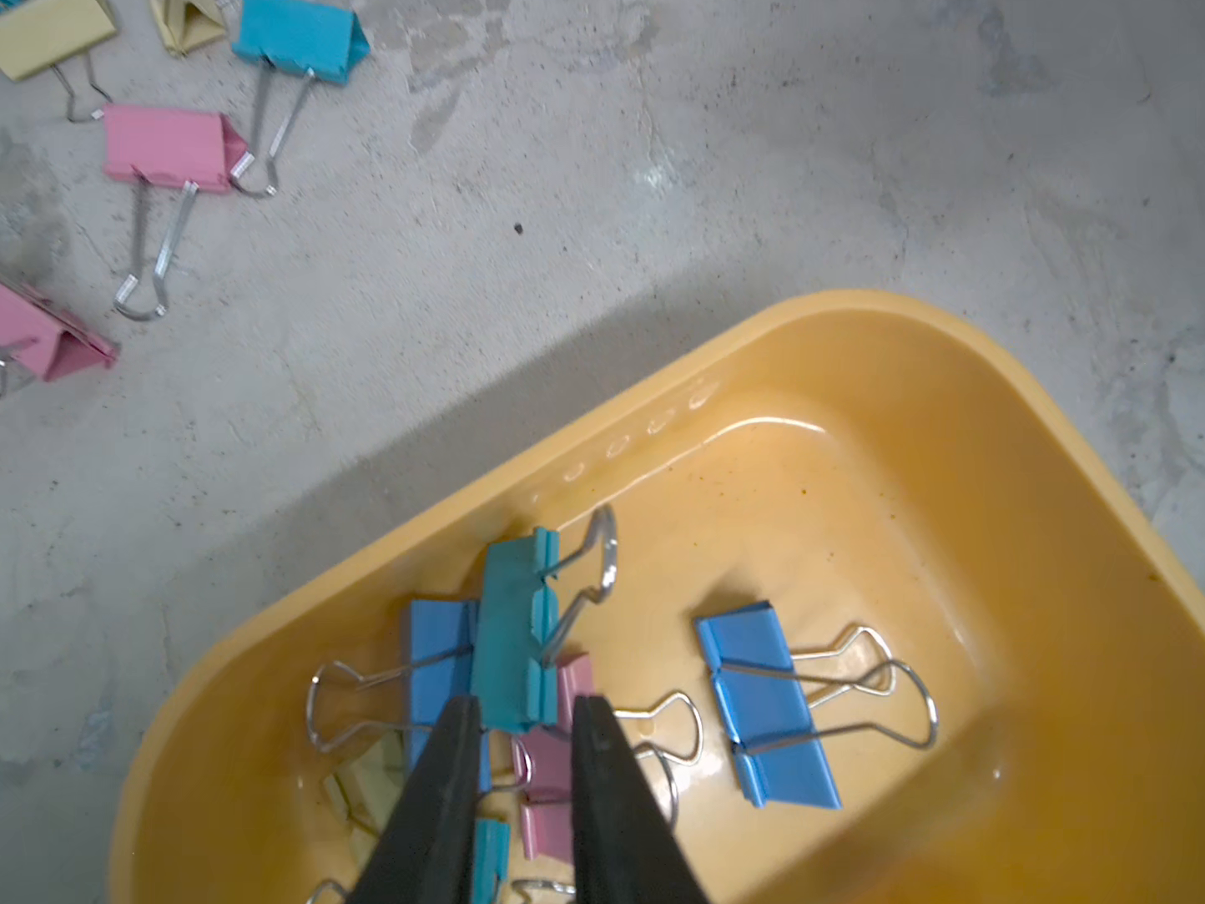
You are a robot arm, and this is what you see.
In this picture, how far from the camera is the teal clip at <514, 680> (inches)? Its depth is about 5.7 inches.
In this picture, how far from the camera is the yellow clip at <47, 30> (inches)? Its depth is about 9.5 inches.
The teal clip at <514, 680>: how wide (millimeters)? Something like 21 millimeters.
